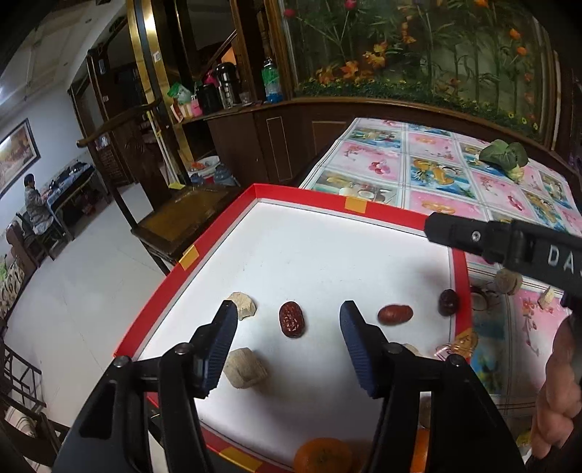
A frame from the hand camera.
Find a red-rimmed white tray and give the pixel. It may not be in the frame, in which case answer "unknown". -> (459, 265)
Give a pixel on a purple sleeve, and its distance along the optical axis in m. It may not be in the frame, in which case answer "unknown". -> unknown
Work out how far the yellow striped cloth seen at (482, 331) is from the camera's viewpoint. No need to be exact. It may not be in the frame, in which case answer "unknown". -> unknown
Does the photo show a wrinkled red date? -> Yep.
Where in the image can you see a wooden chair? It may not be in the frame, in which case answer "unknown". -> (182, 214)
